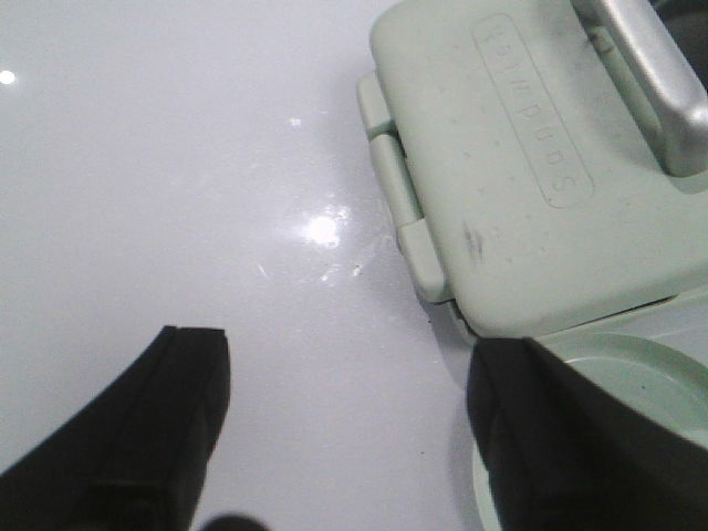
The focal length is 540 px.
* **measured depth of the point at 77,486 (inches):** 2.7
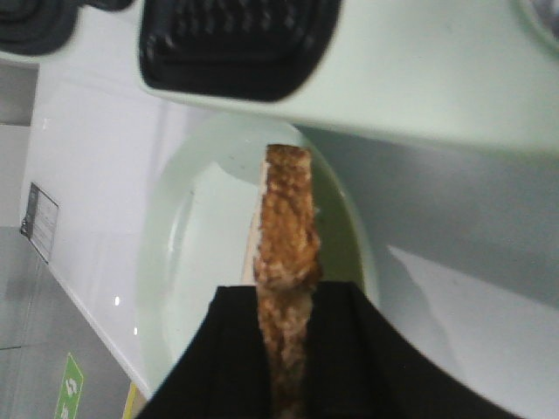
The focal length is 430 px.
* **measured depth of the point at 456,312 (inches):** 5.9
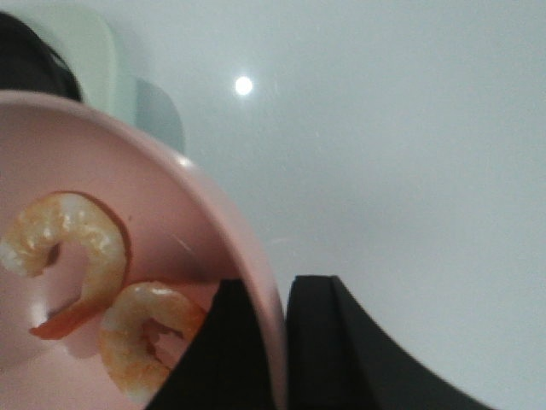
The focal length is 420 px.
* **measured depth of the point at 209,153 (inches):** 11.8
